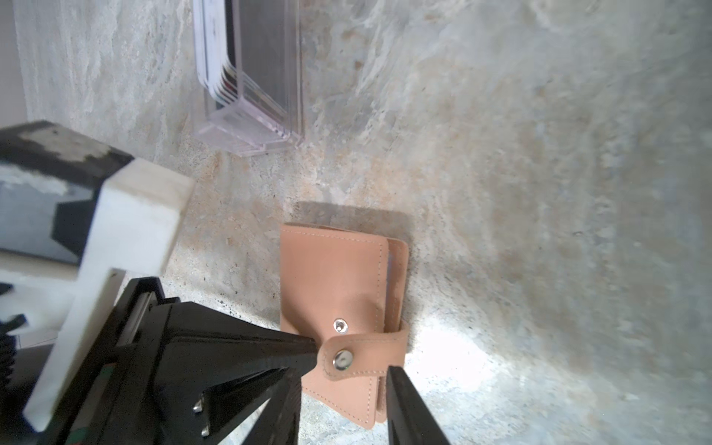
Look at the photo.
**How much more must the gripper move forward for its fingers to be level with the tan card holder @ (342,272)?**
~5.0 centimetres

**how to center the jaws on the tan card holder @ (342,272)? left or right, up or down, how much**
0.1 centimetres to the right, 1.3 centimetres up

